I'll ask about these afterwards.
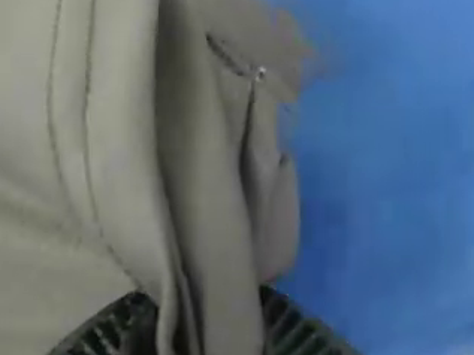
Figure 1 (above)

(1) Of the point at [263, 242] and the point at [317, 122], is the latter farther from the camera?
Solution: yes
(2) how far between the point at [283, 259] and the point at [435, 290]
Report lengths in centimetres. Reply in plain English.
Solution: My estimate is 4.8 centimetres.
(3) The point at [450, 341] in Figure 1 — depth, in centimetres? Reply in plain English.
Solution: The camera is 19.0 centimetres from the point at [450, 341] in Figure 1.
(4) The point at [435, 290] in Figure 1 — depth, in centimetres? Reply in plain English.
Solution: Approximately 19.0 centimetres.
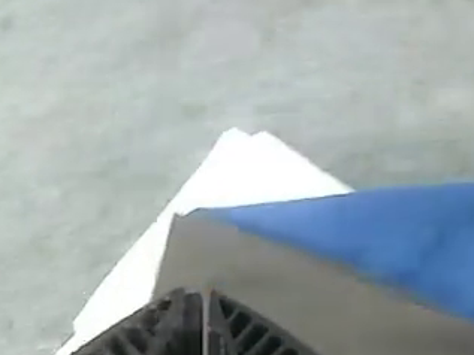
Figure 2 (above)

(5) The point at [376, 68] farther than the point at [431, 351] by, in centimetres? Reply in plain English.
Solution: Depth difference is 6.1 centimetres.
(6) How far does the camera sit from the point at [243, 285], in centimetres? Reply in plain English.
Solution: Looks like 24.9 centimetres.
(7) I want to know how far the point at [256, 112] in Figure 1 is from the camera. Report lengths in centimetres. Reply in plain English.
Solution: Somewhere near 16.6 centimetres.
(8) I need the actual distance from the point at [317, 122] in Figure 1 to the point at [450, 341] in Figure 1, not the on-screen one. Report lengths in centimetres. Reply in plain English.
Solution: The distance is about 7.3 centimetres.
